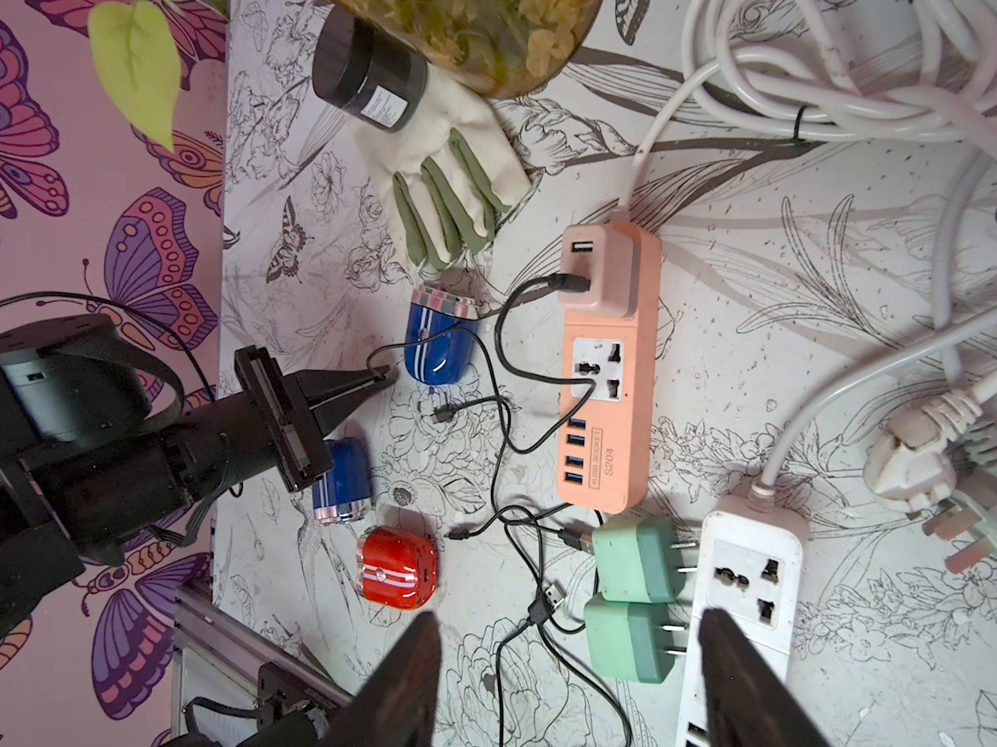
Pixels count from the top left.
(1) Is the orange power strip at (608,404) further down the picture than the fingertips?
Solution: no
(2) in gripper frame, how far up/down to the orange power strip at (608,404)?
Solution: down: 0.059 m
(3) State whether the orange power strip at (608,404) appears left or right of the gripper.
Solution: right
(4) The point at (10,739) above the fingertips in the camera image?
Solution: no
